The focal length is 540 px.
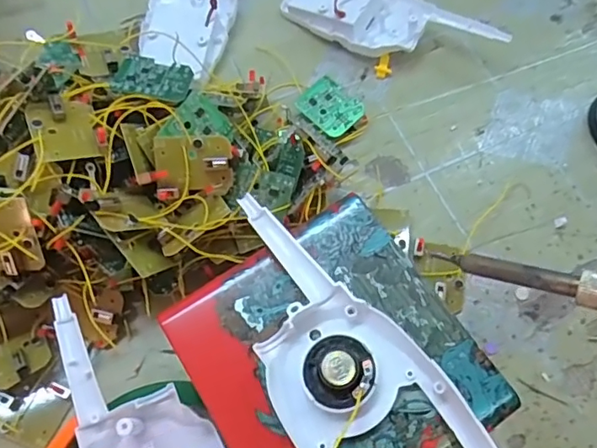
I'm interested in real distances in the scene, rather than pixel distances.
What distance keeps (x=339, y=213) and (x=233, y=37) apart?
22.3cm

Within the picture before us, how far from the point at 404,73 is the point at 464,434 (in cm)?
27.3

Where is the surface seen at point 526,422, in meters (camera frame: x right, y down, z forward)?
(0.127, 0.110, 0.296)

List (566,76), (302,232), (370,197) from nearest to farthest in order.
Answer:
(302,232)
(370,197)
(566,76)

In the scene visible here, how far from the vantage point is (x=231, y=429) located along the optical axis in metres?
0.218

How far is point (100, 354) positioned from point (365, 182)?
0.642ft

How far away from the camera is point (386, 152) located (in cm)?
36.8

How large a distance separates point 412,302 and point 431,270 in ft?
0.344

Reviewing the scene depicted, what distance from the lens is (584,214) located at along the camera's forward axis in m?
0.343

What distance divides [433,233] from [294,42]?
0.181 metres

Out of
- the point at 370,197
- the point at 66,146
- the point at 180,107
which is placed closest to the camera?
the point at 66,146

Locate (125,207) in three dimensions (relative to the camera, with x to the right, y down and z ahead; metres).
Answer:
(-0.094, -0.009, 0.298)

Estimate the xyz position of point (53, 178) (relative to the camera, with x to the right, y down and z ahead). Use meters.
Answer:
(-0.129, -0.024, 0.288)

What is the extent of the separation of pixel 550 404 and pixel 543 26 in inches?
11.03

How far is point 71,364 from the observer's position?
0.246m

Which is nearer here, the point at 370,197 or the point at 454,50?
the point at 370,197

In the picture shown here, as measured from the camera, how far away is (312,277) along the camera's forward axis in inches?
8.86

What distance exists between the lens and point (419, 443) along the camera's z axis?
0.209 meters

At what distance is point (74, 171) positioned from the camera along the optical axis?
0.284 m

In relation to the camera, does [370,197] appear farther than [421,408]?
Yes

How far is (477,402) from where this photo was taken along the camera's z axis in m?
0.214

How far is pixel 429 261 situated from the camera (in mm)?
332

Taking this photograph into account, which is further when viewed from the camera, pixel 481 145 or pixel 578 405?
pixel 481 145
